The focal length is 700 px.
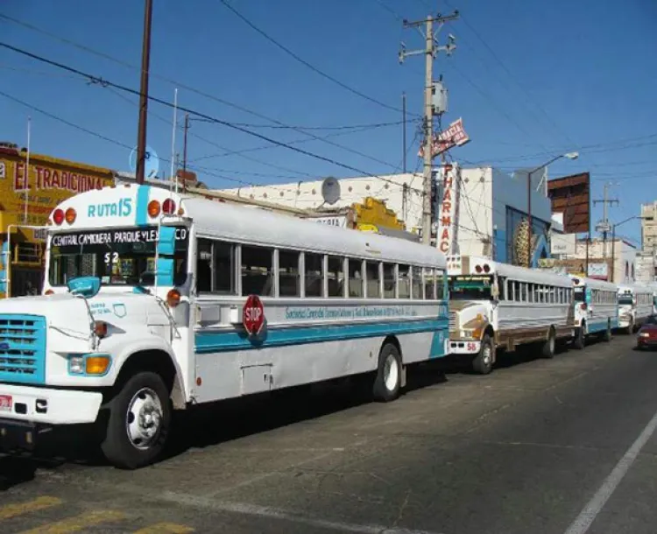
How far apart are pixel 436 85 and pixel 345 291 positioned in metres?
18.1

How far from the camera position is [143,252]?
7.71m

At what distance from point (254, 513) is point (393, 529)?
112 cm

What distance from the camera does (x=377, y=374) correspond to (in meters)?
11.9

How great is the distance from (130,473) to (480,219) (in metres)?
36.5

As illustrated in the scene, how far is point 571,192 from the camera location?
71625mm

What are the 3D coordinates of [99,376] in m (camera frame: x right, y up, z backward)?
(-2.07, -0.99, -6.37)

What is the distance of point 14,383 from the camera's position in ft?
21.3

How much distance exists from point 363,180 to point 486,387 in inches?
1214

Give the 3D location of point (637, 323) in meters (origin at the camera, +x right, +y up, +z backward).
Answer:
(18.55, -3.39, -42.34)

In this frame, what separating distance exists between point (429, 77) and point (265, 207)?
830 cm

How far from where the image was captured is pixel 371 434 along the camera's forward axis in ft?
29.7

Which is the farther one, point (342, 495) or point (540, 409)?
point (540, 409)

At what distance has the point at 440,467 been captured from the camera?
718 cm

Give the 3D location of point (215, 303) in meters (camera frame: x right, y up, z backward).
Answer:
(-1.25, -0.40, -7.84)

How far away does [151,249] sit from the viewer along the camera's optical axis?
25.1 feet

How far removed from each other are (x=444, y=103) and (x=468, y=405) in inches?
701

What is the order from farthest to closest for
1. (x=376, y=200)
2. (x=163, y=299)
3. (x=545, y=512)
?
(x=376, y=200) → (x=163, y=299) → (x=545, y=512)

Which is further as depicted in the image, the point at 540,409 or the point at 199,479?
the point at 540,409

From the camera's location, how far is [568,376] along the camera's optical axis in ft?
53.8

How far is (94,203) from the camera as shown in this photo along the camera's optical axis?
805cm

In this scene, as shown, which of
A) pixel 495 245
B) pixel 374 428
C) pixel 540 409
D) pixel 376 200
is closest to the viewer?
pixel 374 428

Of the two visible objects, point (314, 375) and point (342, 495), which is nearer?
point (342, 495)
